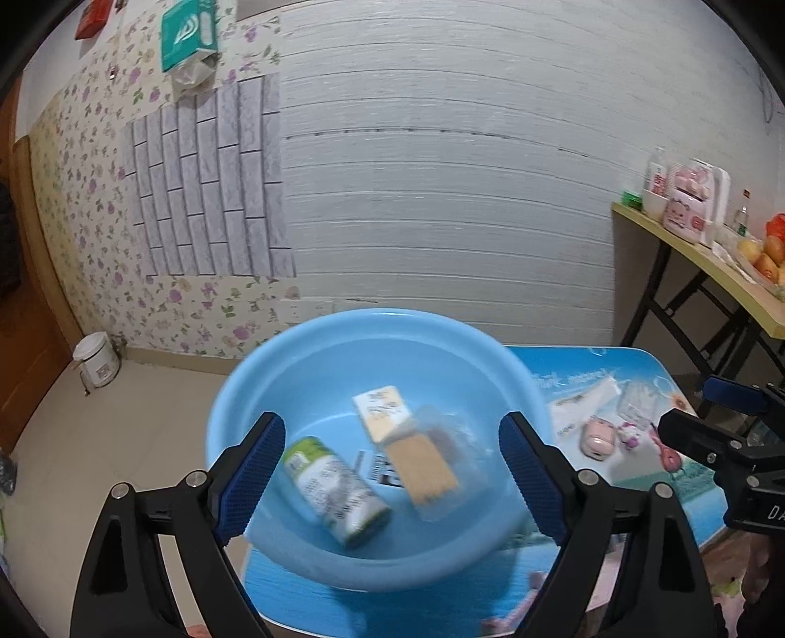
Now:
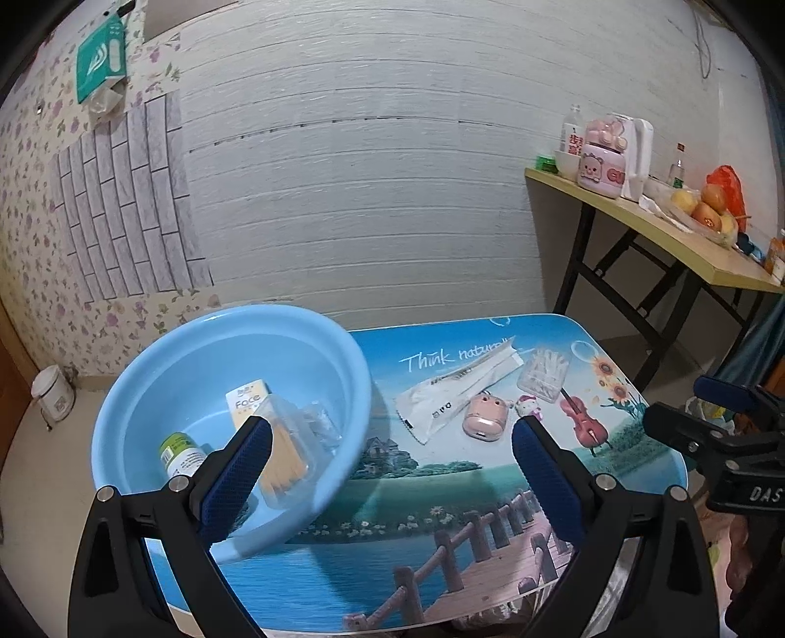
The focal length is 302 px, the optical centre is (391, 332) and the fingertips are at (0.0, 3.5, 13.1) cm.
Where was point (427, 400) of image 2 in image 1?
[555, 420]
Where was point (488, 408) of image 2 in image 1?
[604, 430]
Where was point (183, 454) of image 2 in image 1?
[320, 462]
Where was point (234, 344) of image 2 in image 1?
[369, 347]
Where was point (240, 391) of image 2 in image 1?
[372, 396]
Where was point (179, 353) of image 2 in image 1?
[306, 350]
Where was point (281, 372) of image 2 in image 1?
[417, 380]
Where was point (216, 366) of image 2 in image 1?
[343, 367]
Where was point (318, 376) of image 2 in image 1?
[464, 389]
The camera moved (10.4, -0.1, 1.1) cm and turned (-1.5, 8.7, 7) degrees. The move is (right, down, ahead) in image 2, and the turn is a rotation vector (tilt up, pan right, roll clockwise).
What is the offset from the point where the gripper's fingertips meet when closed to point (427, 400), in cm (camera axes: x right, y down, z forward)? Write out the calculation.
Same point in image 1: (555, 420)
Lens distortion: too large to triangulate
Depth by eye ≈ 29.2 cm
Right of the camera = (x − centre x) × depth / focal length = (427 − 391) × 29.2 / 302 = 3.5 cm
Down from the camera = (y − centre y) × depth / focal length = (400 − 332) × 29.2 / 302 = 6.6 cm
Offset = (right, down, depth) − fingertips = (3.5, 6.6, 29.2) − (0.0, 3.5, 13.1) = (3.5, 3.1, 16.1) cm
Between the fingers? no
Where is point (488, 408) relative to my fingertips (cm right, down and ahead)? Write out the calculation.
Same point in image 1: (604, 430)
Lens distortion: too large to triangulate
Depth by eye ≈ 27.5 cm
Right of the camera ≈ 9.4 cm
Down from the camera ≈ 7.3 cm
Offset = (right, down, depth) − fingertips = (9.4, 7.3, 27.5) − (0.0, 3.5, 13.1) = (9.4, 3.8, 14.4) cm
Between the fingers? no
